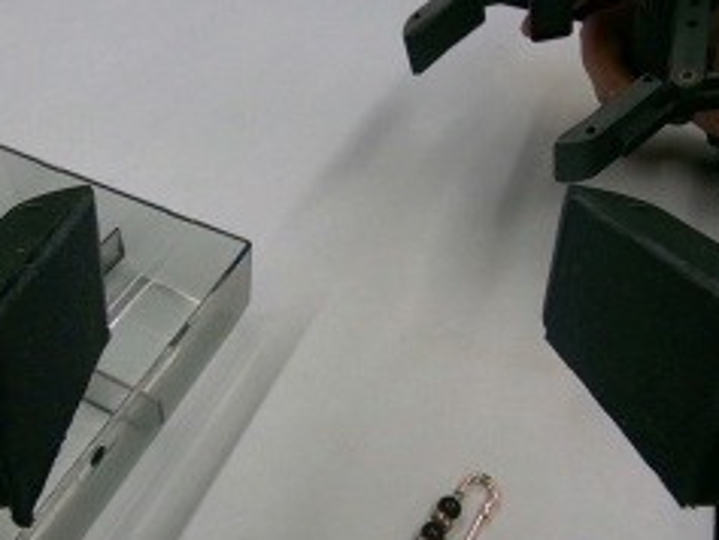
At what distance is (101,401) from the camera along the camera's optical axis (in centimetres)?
22.4

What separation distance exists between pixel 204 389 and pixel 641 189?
0.24 meters

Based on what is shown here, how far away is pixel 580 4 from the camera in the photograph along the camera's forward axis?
1.022ft

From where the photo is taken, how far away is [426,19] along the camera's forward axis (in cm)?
27.2

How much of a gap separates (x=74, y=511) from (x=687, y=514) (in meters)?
0.20

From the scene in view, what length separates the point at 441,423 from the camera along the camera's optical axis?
245mm

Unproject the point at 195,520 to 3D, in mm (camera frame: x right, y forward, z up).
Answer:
(-53, 209, -81)

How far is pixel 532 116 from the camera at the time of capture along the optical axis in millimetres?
390

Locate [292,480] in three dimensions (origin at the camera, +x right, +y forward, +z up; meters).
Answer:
(-0.023, 0.223, -0.071)

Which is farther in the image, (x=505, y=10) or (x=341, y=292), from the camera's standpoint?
(x=505, y=10)

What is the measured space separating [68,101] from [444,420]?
27.2cm

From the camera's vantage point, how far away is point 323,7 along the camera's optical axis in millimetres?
462

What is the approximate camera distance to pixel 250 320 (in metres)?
0.27

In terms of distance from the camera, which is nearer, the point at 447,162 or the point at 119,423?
the point at 119,423

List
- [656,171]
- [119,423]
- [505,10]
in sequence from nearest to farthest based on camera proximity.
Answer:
[119,423], [656,171], [505,10]

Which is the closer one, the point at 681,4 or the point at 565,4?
the point at 681,4

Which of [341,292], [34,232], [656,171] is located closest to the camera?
[34,232]

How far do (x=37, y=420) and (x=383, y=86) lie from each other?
1.140 feet

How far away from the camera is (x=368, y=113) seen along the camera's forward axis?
37.7 centimetres

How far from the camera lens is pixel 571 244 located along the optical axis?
4.19 inches

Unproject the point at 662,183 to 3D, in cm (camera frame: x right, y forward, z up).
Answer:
(15.5, 35.9, 4.5)

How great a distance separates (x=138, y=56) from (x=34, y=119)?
0.277 ft
